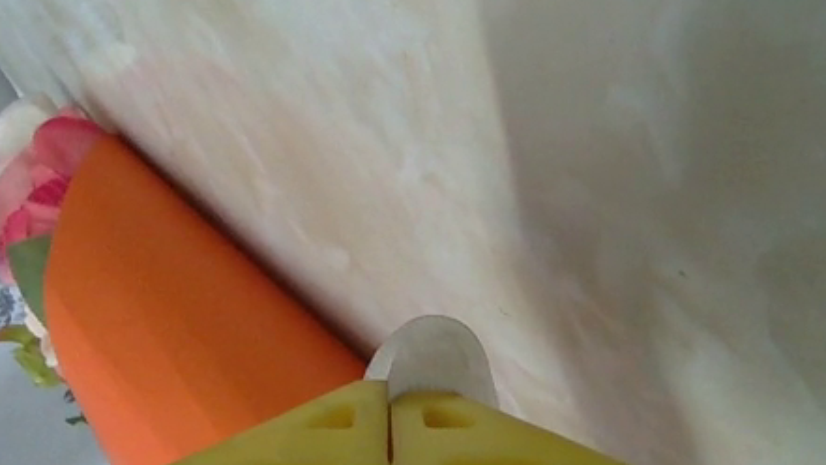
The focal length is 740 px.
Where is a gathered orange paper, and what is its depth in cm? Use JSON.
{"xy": [186, 347], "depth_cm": 21.9}
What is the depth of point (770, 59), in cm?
6.2
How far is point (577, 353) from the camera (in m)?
0.124
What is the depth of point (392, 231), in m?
0.150
